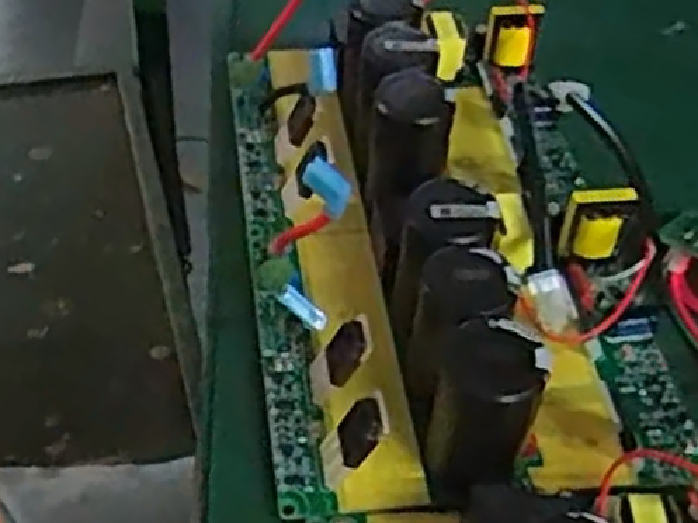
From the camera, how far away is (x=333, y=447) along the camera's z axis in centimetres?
31.5

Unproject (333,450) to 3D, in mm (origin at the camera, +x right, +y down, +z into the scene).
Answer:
(-5, 59, 315)

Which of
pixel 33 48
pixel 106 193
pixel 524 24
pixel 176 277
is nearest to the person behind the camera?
pixel 524 24

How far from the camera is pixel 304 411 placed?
1.074ft

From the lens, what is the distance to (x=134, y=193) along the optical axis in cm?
100.7

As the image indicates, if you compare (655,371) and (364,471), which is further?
(655,371)

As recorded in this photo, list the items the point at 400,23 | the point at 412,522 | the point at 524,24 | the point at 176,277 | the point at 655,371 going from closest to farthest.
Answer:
the point at 412,522 < the point at 655,371 < the point at 400,23 < the point at 524,24 < the point at 176,277

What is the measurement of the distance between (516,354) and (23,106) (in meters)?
0.896

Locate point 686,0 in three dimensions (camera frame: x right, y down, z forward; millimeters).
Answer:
(166, -128, 512)

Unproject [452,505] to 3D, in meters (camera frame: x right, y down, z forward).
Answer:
(0.031, 0.074, 0.305)

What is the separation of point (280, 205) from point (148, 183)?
637 millimetres

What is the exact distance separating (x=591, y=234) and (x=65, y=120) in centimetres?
80.3

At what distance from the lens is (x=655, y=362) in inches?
13.79

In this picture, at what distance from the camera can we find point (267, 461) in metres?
0.318

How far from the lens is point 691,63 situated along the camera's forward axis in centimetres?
50.2

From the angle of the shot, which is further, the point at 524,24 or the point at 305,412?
the point at 524,24

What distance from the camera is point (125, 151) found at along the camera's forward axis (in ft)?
3.378

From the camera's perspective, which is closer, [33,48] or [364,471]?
[364,471]

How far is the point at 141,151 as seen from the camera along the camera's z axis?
3.334 ft

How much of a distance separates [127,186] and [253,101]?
60.3 cm

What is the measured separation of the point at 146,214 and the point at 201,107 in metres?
0.730

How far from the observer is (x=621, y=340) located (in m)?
0.354

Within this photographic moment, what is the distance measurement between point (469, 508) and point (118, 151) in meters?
0.802
